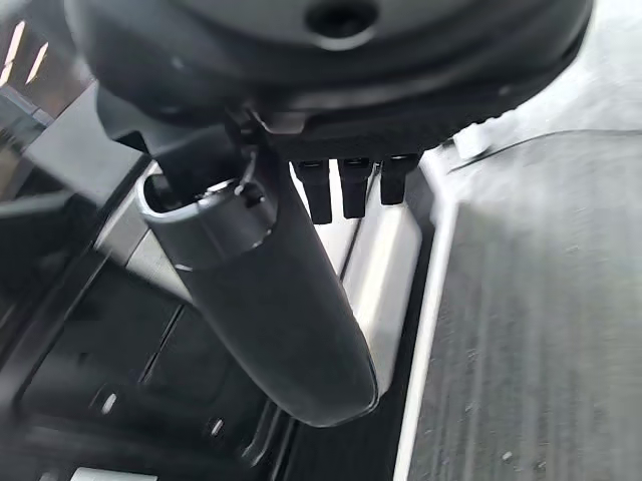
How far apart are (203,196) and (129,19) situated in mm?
30

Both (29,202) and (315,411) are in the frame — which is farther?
(29,202)

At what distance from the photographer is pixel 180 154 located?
0.059 metres

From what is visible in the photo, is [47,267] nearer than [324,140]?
No

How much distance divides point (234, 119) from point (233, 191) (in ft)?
0.044

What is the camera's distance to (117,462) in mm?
213

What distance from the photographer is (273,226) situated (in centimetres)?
6.6

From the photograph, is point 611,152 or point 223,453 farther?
point 611,152

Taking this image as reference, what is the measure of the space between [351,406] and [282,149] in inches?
3.21

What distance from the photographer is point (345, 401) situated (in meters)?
0.096

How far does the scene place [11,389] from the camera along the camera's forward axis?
18.0 centimetres

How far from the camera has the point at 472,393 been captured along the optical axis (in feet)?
1.405

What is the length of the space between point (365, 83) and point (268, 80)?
0.052 feet

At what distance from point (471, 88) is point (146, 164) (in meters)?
0.261

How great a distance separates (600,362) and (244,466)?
16.76 inches

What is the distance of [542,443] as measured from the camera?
1.169 ft

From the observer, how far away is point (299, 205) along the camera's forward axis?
0.247 feet

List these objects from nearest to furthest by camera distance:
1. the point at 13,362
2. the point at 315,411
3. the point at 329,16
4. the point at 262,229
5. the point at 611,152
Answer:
the point at 329,16 → the point at 262,229 → the point at 315,411 → the point at 13,362 → the point at 611,152

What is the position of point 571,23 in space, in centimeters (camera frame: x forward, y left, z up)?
(4.4, -3.8, 3.4)

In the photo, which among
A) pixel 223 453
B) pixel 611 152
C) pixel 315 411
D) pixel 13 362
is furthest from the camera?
pixel 611 152

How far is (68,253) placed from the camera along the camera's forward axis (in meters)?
0.207

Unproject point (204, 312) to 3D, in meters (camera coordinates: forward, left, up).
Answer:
(0.074, 0.028, -0.015)

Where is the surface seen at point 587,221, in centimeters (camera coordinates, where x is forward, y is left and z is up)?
(46.0, -41.1, 4.5)
